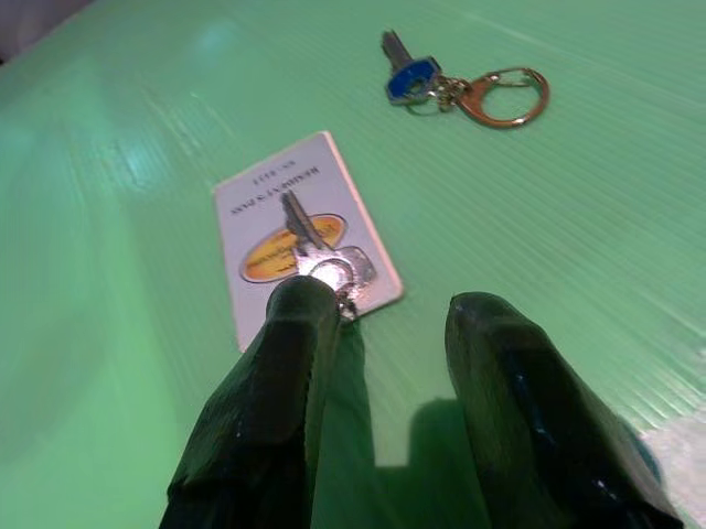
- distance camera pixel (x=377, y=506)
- Approximately 0.099 m
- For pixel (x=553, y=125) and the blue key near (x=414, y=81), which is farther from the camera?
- The blue key near (x=414, y=81)
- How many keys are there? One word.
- Two
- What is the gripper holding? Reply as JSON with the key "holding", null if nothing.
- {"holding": null}
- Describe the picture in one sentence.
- Two dark gripper fingers reach over a green surface with a resident's pass card that has a silver key on it, and a blue-headed key on a ring lies nearby.
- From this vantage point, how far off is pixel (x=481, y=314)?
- Approximately 0.090 m
